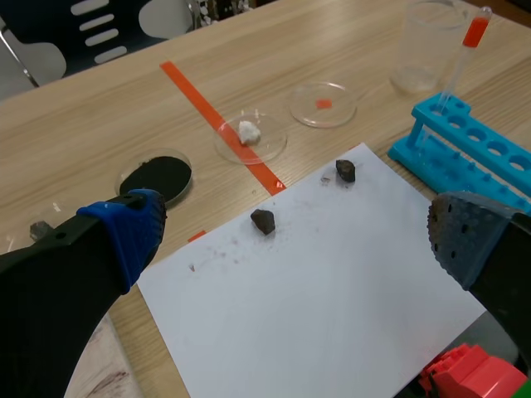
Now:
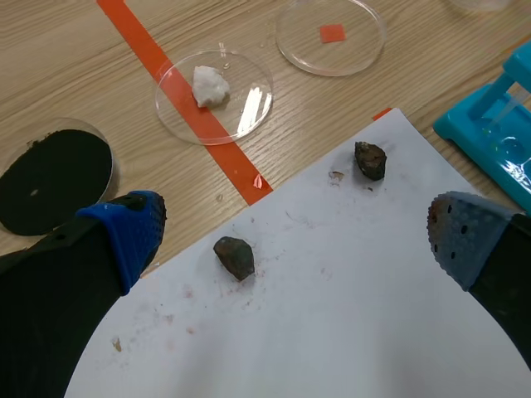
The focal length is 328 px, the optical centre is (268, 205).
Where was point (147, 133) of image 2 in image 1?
[210, 158]
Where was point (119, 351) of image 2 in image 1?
[193, 271]
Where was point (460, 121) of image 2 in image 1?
[401, 148]
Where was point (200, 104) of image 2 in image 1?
[242, 142]
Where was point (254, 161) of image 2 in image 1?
[275, 172]
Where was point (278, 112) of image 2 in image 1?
[290, 146]
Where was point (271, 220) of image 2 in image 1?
[285, 204]
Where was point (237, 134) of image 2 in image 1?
[265, 158]
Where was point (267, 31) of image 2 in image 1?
[283, 103]
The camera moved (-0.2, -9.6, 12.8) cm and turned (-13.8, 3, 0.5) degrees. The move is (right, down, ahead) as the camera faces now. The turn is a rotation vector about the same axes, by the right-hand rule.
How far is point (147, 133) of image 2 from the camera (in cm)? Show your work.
Same point in image 1: (210, 158)
Lens distortion: small
Corrected for the turn = (210, 158) rotated by (13.8, -3, -0.5) degrees = (187, 72)
Disparity in y = 72 - 133 = -61 px
Pixels from centre = 72 - 205 = -133 px
Depth = (focal length × move down - pixels from centre × move ahead) / disparity = (328 × (-9.6) - (-133) × 12.8) / (-61) = (-3148.8 - (-1702.4)) / (-61) = -1446.4 / (-61) = 23.7 cm
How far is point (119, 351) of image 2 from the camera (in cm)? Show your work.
Same point in image 1: (193, 271)
Lens distortion: small
Corrected for the turn = (193, 271) rotated by (13.8, -3, -0.5) degrees = (176, 192)
Disparity in y = 192 - 351 = -159 px
Pixels from centre = 192 - 205 = -13 px
Depth = (focal length × move down - pixels from centre × move ahead) / disparity = (328 × (-9.6) - (-13) × 12.8) / (-159) = (-3148.8 - (-166.4)) / (-159) = -2982.4 / (-159) = 18.8 cm
